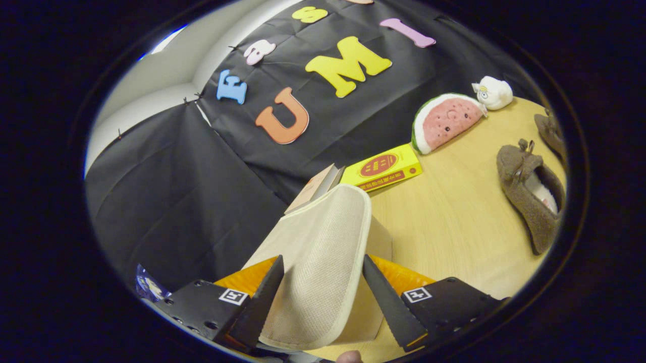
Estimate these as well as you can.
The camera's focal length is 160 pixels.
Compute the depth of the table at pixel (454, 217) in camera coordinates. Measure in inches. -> Looks like 8.0 in.
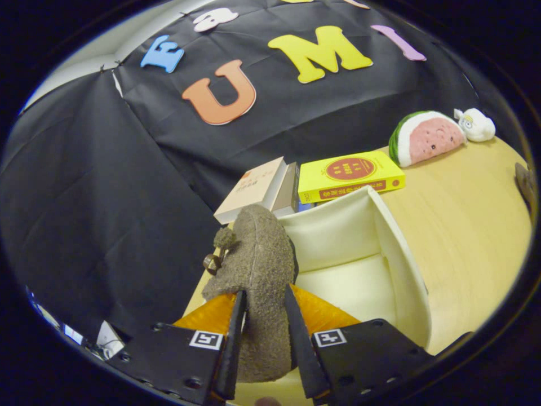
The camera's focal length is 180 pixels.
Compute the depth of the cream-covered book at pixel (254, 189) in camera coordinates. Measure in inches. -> Looks like 19.9 in.
